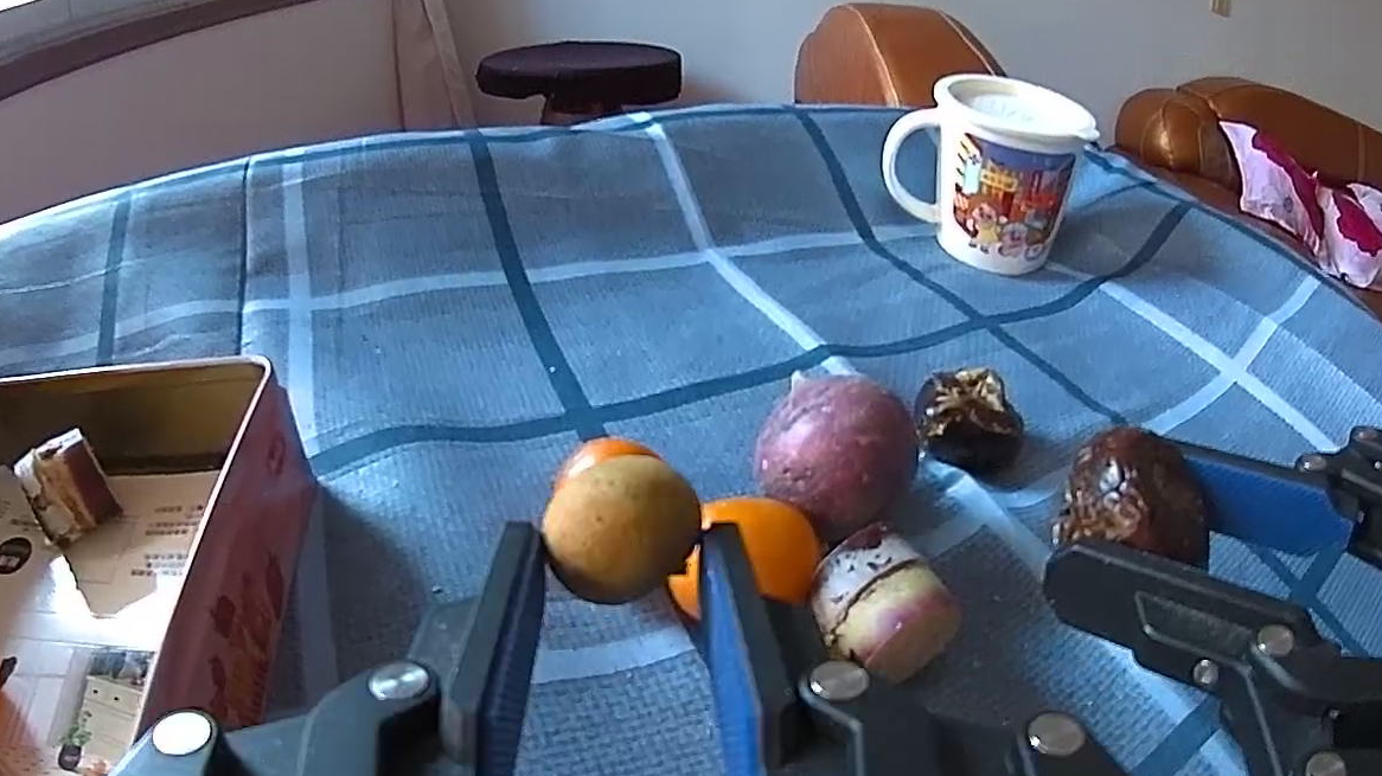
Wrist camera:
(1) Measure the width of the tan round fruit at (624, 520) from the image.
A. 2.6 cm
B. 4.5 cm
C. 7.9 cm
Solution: A
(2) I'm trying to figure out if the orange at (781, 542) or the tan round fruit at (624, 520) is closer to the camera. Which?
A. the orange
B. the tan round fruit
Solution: B
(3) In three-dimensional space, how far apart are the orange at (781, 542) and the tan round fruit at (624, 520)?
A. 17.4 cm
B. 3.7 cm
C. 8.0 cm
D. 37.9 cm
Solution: C
